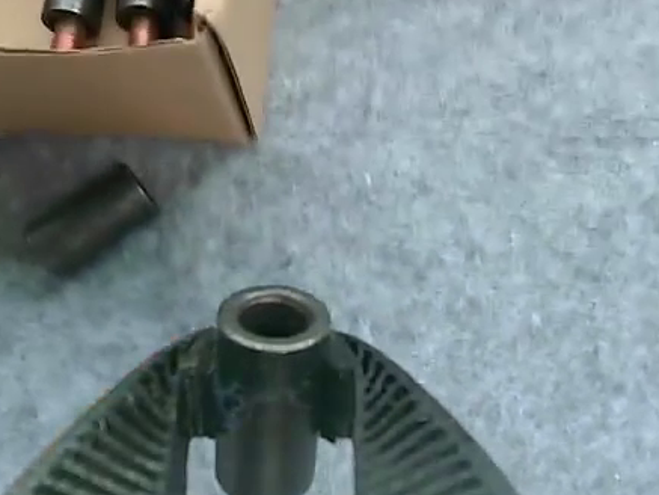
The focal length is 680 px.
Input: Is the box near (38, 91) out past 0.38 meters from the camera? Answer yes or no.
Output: No
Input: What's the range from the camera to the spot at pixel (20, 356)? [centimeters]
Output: 19.3 centimeters
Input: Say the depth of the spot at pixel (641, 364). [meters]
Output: 0.185 meters
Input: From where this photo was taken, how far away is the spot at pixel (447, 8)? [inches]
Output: 8.5 inches
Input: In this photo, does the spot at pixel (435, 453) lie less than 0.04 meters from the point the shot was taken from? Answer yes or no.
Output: No
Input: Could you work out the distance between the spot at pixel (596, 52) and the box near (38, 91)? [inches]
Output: 6.3 inches
